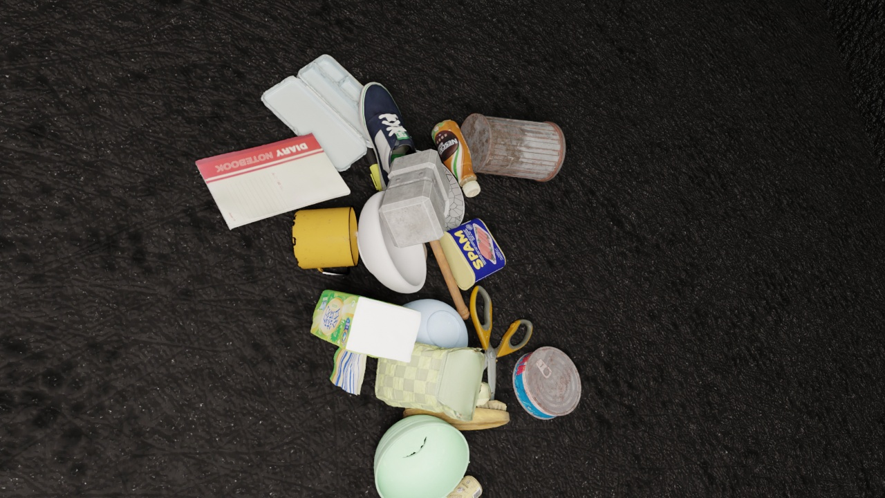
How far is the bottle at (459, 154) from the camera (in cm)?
128.5
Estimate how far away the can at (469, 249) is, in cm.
119.7
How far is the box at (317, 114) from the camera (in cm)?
119.4
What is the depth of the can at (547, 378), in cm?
120.1
